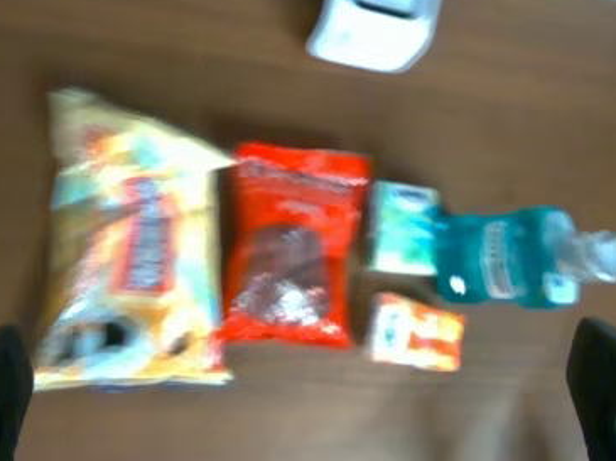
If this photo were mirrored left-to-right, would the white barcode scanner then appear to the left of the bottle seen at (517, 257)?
no

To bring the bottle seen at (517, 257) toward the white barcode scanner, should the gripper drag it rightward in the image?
no

